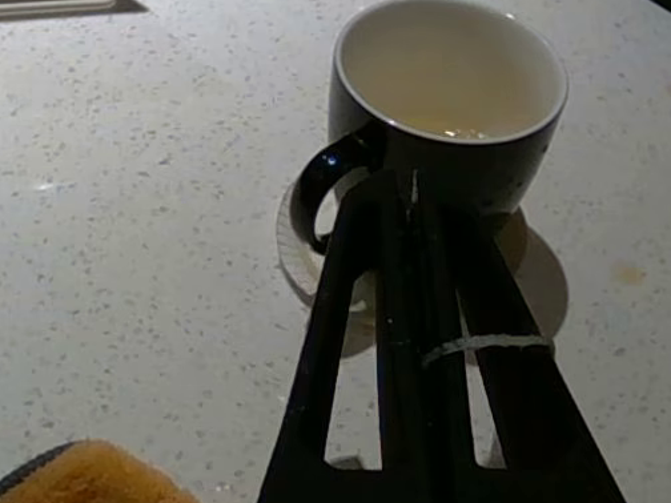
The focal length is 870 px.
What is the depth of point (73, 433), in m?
0.327
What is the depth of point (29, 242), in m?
0.383
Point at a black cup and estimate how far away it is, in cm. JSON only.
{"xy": [449, 97], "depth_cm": 39.0}
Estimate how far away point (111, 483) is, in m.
0.278
